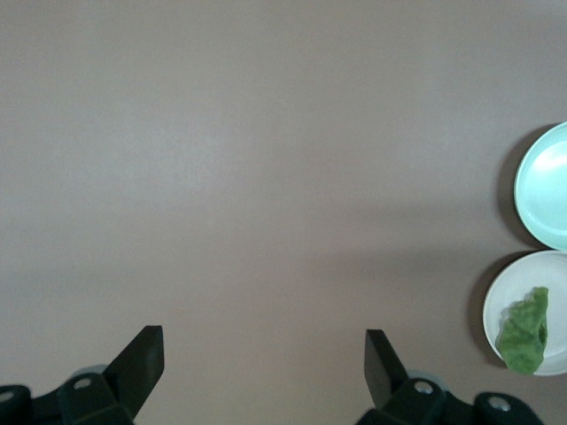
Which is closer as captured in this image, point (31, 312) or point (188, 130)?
point (188, 130)

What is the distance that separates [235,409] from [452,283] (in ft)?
1.351

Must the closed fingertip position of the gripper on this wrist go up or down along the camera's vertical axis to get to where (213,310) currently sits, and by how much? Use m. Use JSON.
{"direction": "down", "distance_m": 0.089}

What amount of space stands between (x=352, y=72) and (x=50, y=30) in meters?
0.454

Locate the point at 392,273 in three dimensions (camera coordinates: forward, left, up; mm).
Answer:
(542, -167, -90)

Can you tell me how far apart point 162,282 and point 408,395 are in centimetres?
50.7

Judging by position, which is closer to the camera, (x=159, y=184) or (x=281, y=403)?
(x=159, y=184)

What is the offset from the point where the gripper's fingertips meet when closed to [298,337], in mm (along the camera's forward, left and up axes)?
(391, -29, -135)

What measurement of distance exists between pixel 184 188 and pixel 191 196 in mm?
16

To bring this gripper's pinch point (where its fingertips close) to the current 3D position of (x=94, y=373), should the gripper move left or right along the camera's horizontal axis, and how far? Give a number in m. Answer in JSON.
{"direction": "left", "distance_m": 0.054}

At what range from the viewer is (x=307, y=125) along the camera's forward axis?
518 mm

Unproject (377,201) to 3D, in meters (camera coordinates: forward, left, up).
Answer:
(0.529, -0.141, 0.023)

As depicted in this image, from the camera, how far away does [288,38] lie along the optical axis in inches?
19.90

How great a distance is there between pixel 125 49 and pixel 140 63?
0.030 metres

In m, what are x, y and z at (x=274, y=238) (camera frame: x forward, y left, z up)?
(0.537, 0.019, -0.035)

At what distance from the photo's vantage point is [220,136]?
0.522 m

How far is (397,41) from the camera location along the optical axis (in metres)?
0.504

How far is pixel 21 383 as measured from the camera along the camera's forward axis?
570 millimetres

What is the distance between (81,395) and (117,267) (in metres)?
0.493

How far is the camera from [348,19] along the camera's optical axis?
1.647ft

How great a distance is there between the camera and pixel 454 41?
1.651ft

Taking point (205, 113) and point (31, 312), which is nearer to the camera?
point (205, 113)

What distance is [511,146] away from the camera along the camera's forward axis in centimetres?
51.8

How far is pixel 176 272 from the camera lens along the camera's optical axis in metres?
0.546

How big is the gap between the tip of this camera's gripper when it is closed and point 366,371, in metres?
0.048
